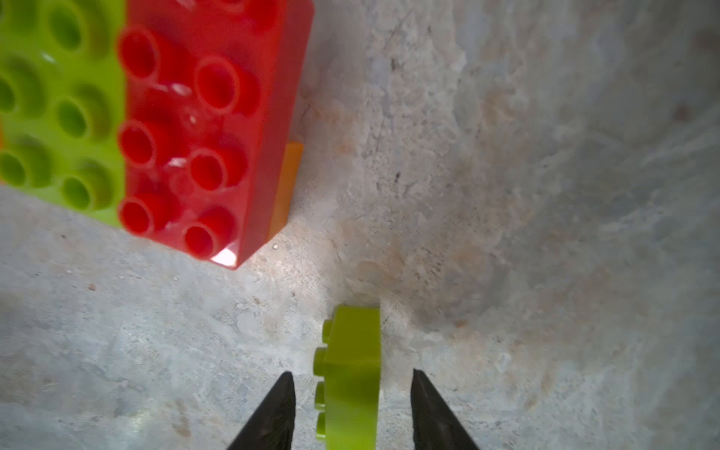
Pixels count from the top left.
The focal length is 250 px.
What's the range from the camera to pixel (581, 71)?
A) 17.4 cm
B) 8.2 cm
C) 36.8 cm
B
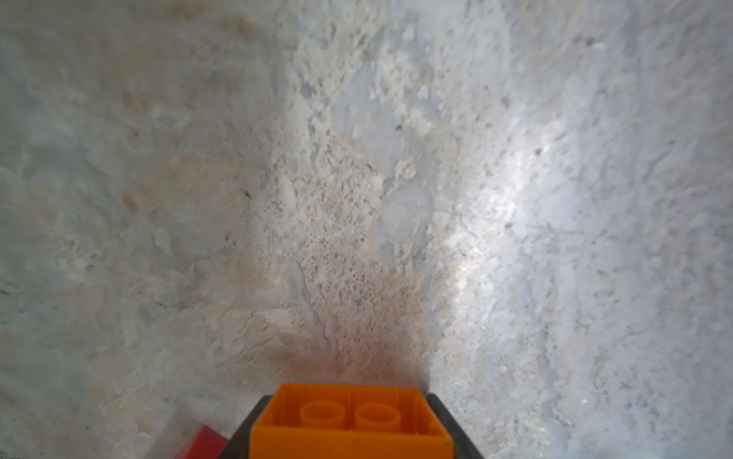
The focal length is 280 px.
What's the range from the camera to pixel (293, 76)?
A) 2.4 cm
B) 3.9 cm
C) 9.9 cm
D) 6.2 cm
D
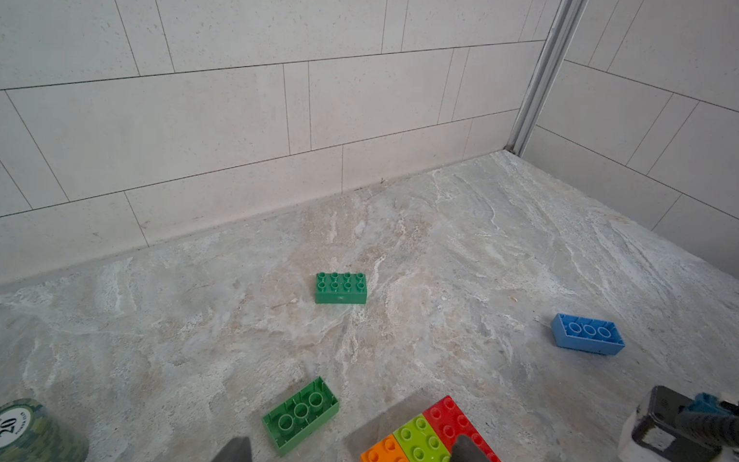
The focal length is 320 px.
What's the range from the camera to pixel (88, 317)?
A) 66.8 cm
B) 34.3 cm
B
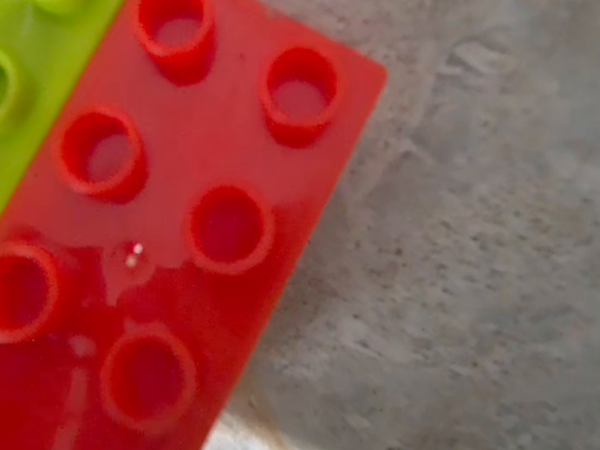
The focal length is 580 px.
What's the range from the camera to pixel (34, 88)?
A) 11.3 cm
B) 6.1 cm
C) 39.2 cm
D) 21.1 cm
B
